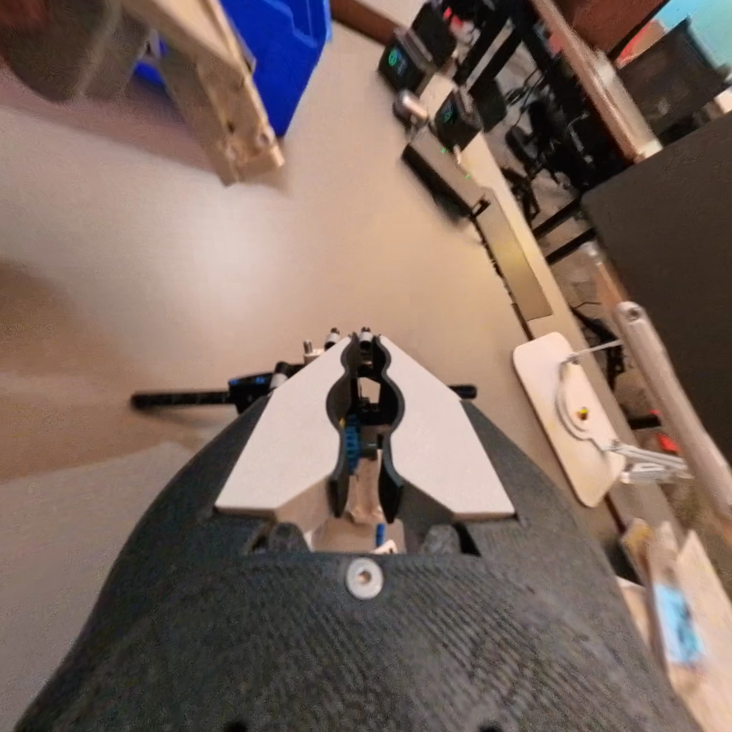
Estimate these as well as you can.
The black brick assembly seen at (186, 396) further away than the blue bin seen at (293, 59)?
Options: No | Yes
No

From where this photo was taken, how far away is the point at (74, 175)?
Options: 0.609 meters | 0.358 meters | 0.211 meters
0.211 meters

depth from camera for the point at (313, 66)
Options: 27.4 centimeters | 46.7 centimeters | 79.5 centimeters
27.4 centimeters

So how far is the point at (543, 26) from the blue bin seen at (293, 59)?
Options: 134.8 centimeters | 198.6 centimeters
198.6 centimeters

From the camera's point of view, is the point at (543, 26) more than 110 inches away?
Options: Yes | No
No

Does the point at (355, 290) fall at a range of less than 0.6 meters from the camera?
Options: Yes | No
Yes

